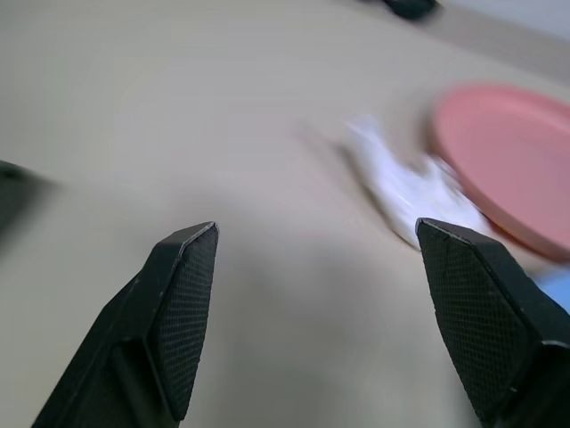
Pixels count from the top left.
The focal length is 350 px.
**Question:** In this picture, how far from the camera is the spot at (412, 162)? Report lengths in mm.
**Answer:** About 263mm.

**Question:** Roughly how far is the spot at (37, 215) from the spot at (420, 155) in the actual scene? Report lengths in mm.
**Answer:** Roughly 250mm in a straight line.

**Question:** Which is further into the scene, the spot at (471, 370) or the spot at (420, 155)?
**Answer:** It's the spot at (420, 155).

